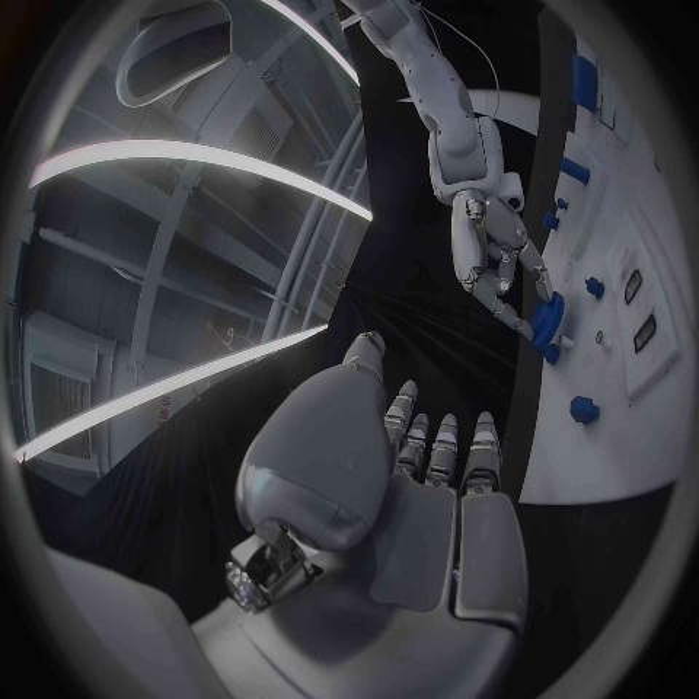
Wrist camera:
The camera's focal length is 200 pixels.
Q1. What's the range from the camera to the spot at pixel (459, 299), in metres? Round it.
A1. ~1.17 metres

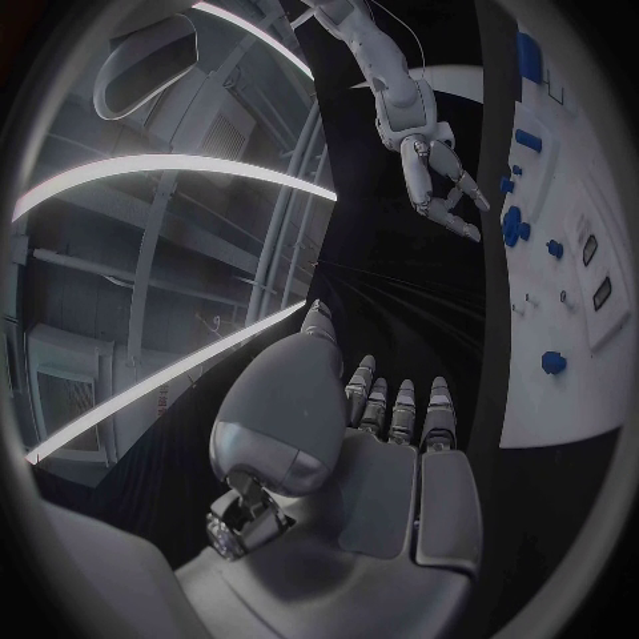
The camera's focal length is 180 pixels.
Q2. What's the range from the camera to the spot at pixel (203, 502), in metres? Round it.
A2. ~0.43 metres

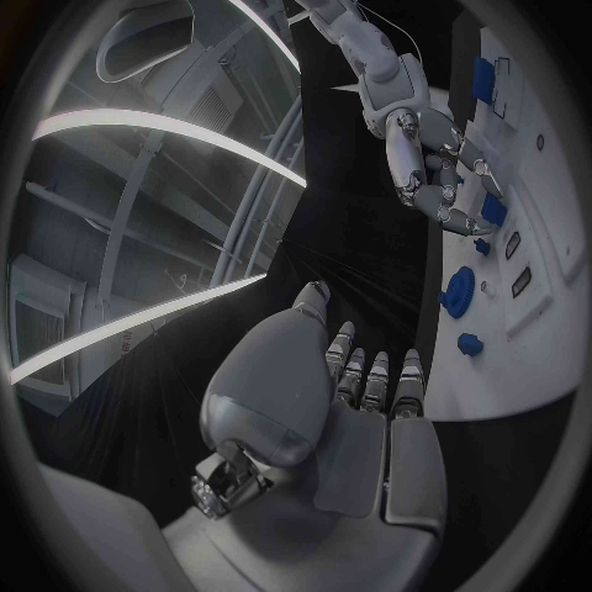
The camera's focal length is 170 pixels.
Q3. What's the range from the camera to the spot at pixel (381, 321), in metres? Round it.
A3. ~1.02 metres

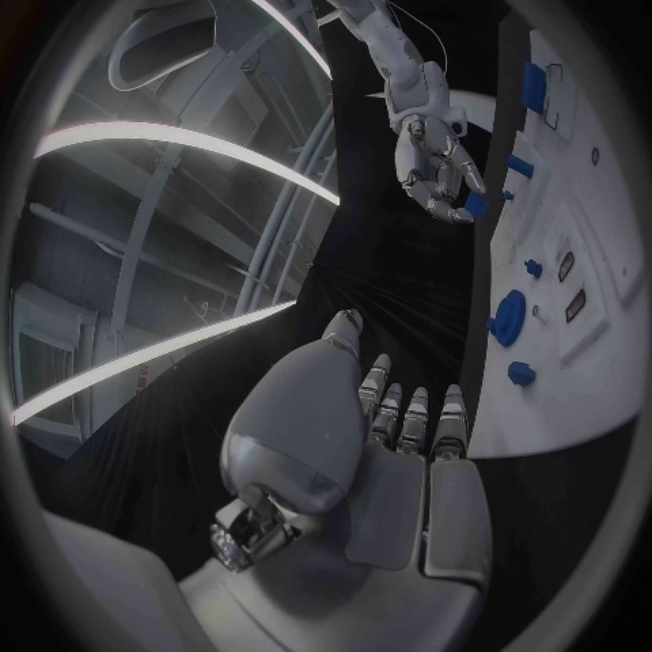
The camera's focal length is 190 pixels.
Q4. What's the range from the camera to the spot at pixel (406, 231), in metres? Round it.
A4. ~1.36 metres

